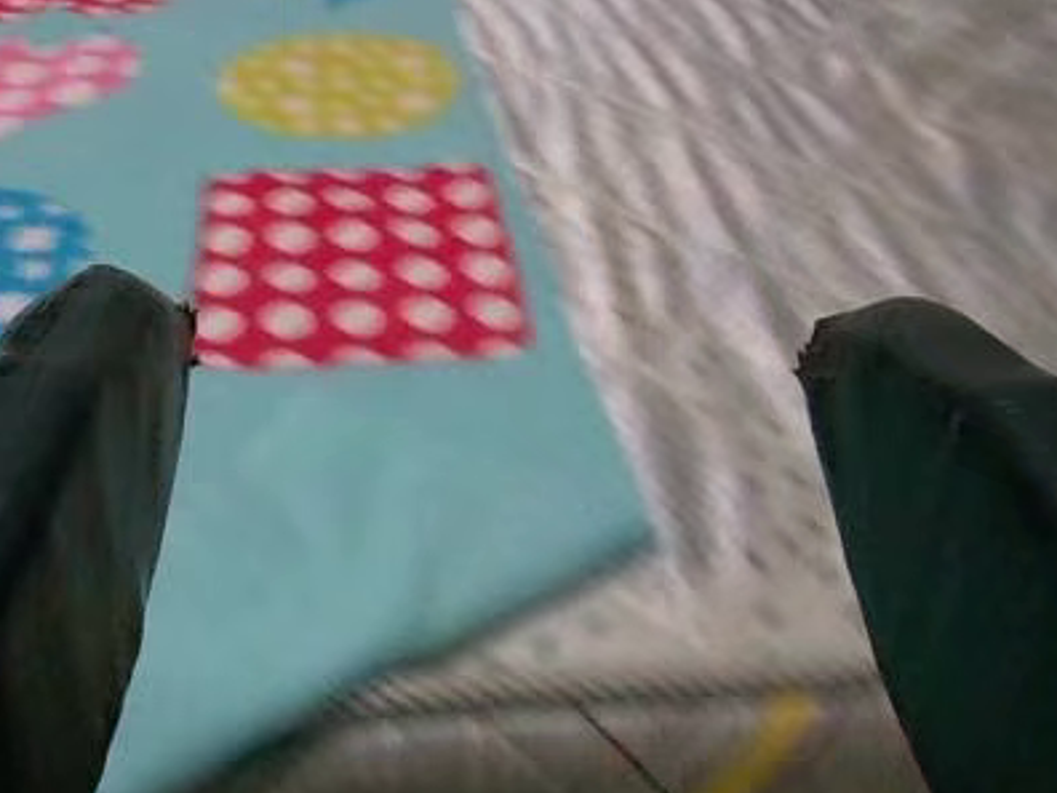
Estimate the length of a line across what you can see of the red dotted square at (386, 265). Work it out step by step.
Real size ≈ 13.6 cm
Edges: (195, 272), (512, 262)
Size in the image = √((512 − 195)² + (272 − 262)²) = 317 px
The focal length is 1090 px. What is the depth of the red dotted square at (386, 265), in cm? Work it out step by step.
Distance from the camera = focal length × real size ÷ size in the image = 1090 × 13.6 ÷ 317 = 46.8 cm
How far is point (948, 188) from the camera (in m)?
0.544
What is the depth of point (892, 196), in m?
0.538
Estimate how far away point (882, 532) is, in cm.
8.8
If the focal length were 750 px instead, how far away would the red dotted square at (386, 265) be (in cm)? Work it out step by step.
Distance from the camera = focal length × real size ÷ size in the image = 750 × 13.6 ÷ 317 = 32.2 cm
